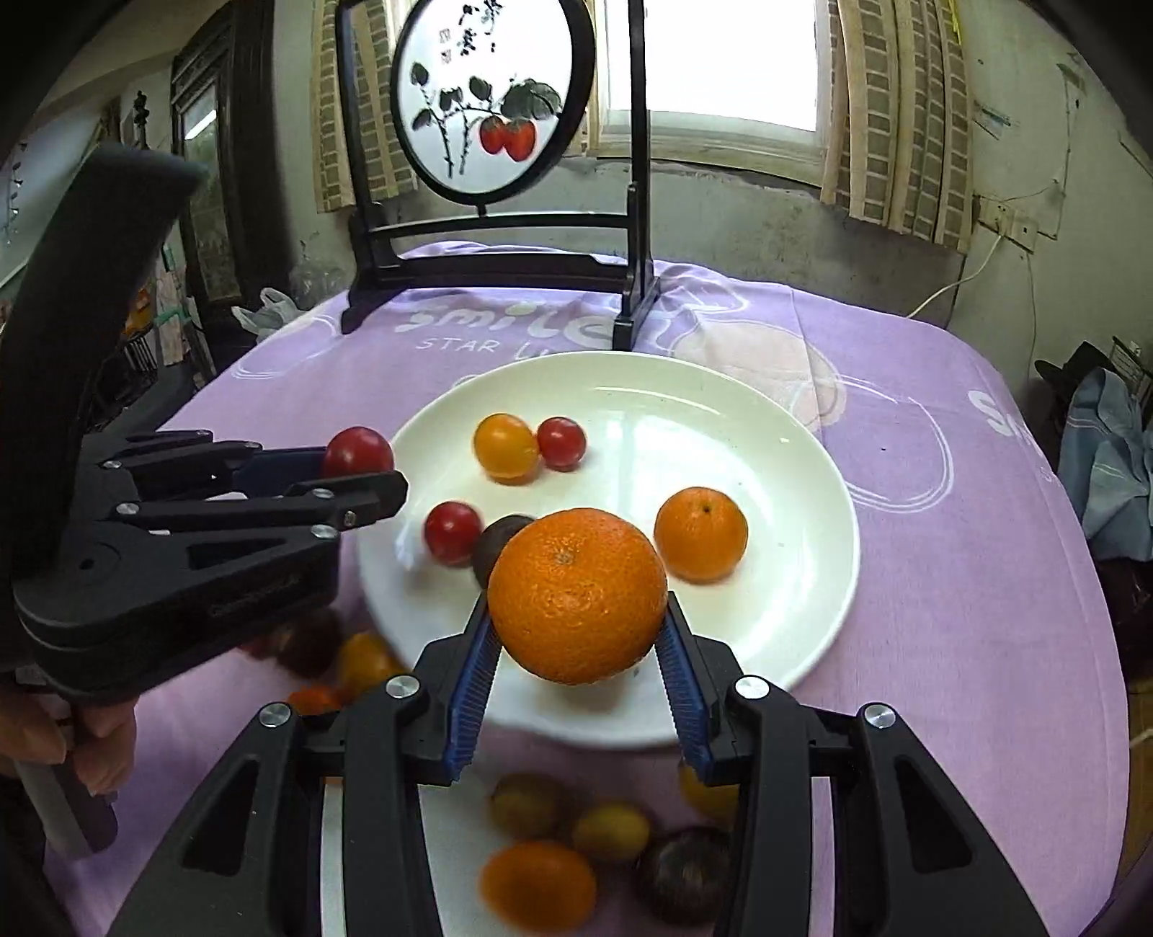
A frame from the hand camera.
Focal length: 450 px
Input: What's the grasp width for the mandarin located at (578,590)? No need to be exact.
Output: 4 cm
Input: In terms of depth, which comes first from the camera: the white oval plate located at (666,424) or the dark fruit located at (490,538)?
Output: the dark fruit
